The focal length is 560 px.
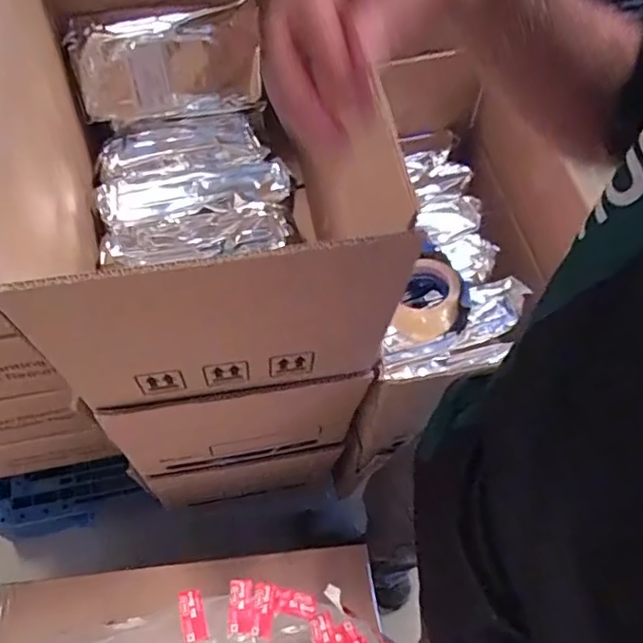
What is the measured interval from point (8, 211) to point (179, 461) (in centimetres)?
38.8

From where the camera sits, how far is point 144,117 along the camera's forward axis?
2.538ft

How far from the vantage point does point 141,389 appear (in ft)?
1.804

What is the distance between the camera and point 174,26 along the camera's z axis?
690mm

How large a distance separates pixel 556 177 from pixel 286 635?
73.6cm

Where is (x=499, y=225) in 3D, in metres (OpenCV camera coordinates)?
(0.268, -0.145, 0.907)

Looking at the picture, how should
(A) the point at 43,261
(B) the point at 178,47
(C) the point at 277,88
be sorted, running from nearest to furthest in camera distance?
(A) the point at 43,261
(B) the point at 178,47
(C) the point at 277,88

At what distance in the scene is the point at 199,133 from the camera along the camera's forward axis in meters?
0.782

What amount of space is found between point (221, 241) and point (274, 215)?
0.076 m

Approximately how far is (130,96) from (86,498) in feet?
2.742

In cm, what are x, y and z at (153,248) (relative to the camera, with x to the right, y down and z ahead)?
(-20.8, -9.0, 68.2)

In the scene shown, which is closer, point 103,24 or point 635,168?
point 635,168

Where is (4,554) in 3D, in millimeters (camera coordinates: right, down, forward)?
(-719, 527, 1188)

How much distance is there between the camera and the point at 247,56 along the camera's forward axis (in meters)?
0.780

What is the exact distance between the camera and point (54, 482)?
3.756ft

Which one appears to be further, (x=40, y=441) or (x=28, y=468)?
(x=28, y=468)

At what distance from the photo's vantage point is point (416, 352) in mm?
810

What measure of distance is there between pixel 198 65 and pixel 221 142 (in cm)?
10.4

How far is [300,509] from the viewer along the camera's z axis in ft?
4.251

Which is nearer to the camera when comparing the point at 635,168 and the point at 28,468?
the point at 635,168

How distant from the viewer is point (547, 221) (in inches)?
35.62

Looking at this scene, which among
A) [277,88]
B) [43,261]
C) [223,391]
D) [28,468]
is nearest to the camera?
[223,391]

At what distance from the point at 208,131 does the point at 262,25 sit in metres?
0.149
